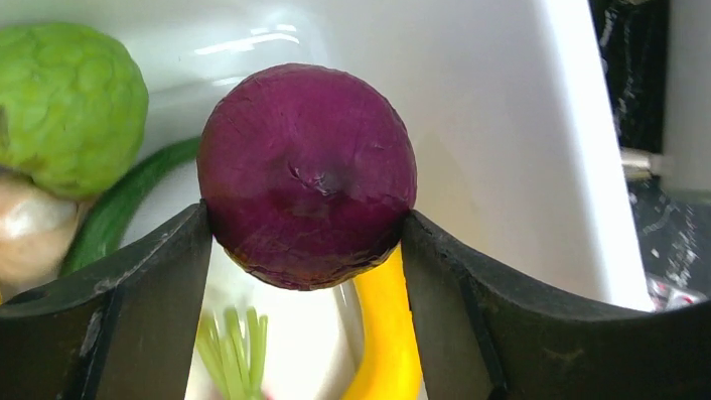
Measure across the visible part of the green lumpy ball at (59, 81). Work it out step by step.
True size ≈ 6.3 cm
Endpoints: (19, 171), (85, 26)
Size in the image = √((85 - 19)² + (171 - 26)²) = 159 px
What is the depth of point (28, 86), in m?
0.151
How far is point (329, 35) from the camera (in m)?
0.238
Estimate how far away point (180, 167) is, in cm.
23.1
